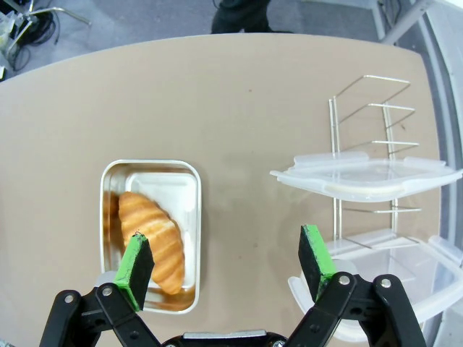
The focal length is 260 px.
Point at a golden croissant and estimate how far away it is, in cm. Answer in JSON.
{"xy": [140, 215], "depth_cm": 31.5}
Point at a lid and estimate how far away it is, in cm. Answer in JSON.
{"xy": [359, 183], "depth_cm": 17.4}
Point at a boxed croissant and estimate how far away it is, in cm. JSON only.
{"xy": [150, 198], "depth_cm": 34.9}
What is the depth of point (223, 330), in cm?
33.9
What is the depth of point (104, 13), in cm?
129.3
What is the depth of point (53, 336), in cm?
6.1
